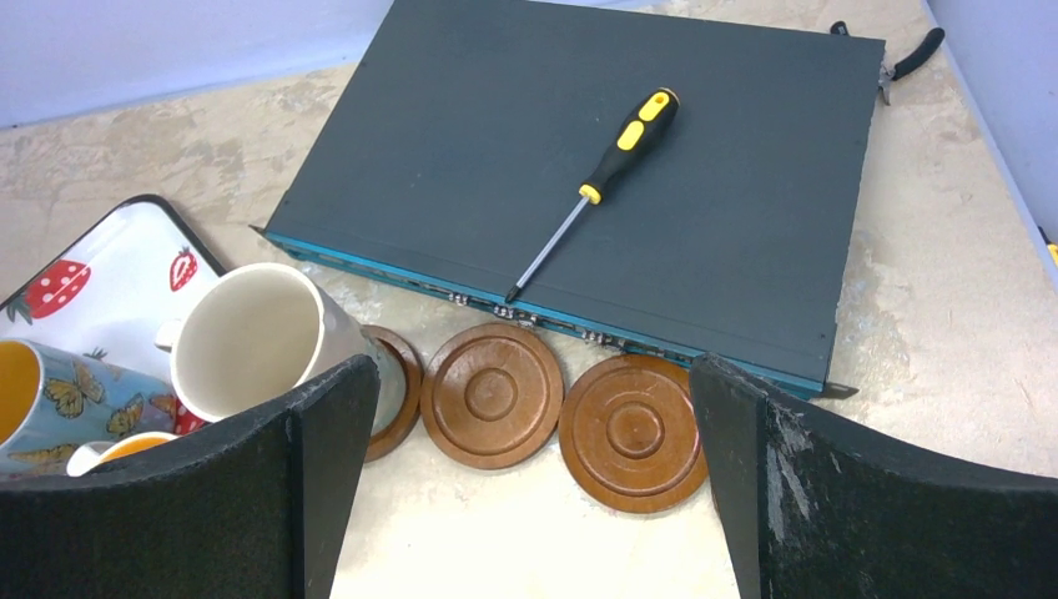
Which way the yellow-and-black screwdriver at 644,127 moves to reach the plain cream mug at 266,331, left or right in the image: left.
With respect to the plain cream mug at 266,331, the coaster at 494,387 is positioned to the right in the frame.
The way the plain cream mug at 266,331 must go, vertically in the frame, to land at the yellow-and-black screwdriver at 644,127 is up.
Vertical direction in the photo, the yellow-and-black screwdriver at 644,127 to the coaster at 494,387: down.
